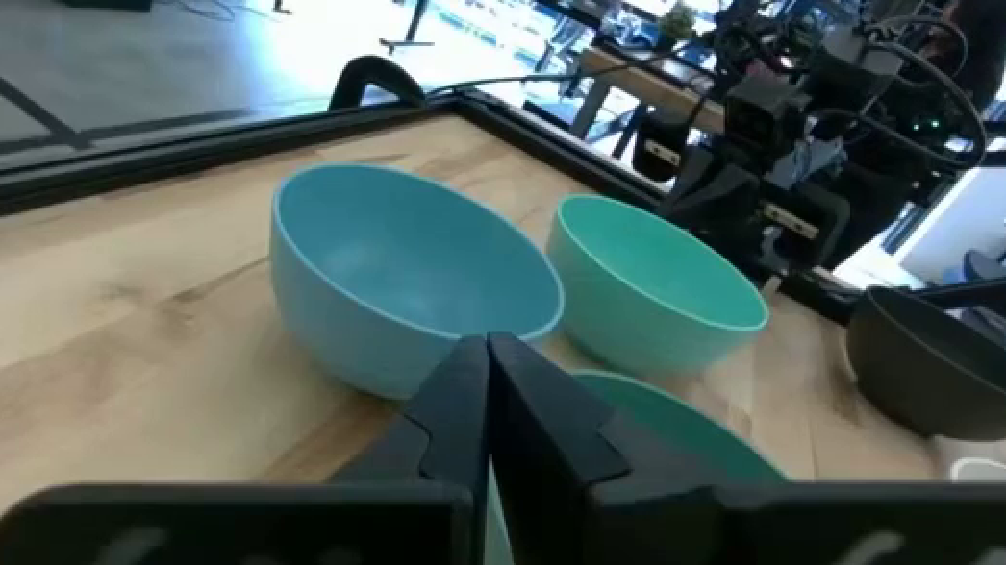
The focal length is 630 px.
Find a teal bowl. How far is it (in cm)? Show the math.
Position in the image: (664, 306)
Opposite edges: (547, 248), (740, 344)
Size in pixels = sqrt((740 - 547)^2 + (344 - 248)^2) = 216 px
Actual size: about 12.5 cm
Depth = focal length * actual size / size in pixels = 630 * 12.5 / 216 = 36.5 cm
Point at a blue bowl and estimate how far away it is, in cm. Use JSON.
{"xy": [408, 271], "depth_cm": 37.0}
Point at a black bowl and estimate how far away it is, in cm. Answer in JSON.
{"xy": [943, 379], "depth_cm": 46.1}
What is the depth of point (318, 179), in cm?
33.1
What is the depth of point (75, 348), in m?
0.270
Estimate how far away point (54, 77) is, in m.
2.352
